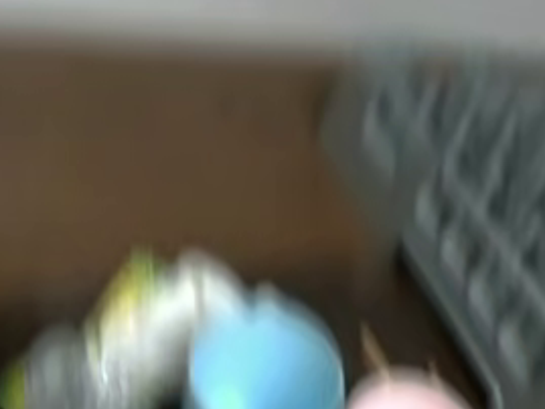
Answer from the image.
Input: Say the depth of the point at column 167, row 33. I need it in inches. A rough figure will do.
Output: 26 inches
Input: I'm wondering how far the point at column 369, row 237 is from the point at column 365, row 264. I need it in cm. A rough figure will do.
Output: 3 centimeters
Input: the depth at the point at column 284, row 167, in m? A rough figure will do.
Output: 0.57 meters
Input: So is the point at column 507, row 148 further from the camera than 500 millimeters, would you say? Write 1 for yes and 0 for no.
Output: 1
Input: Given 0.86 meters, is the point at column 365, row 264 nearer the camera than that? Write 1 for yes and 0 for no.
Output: 1
